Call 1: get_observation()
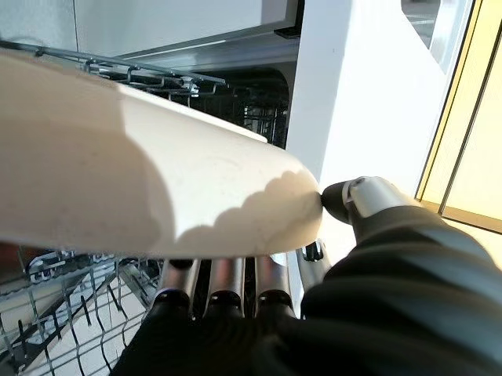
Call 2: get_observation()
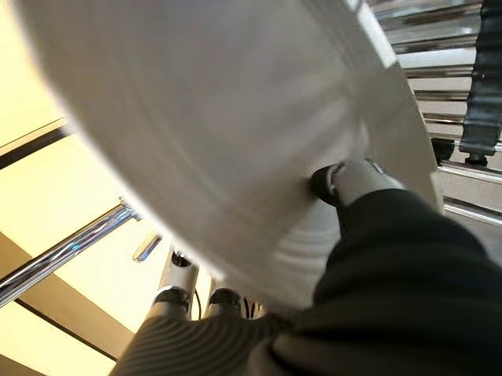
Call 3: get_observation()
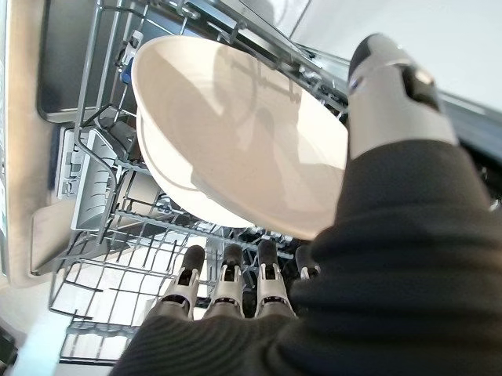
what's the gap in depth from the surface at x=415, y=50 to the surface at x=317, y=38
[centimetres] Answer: ~17.8 cm
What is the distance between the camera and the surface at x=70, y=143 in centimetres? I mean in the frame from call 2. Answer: ~30.6 cm
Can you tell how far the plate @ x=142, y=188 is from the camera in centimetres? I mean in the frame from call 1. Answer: ~6.8 cm
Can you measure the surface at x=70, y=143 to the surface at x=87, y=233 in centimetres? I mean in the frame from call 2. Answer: ~12.4 cm
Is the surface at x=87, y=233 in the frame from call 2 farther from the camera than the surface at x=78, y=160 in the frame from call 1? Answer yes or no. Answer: yes
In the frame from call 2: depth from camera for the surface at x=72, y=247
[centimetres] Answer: ~26.2 cm
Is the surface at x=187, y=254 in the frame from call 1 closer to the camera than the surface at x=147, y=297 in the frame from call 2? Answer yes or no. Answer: yes
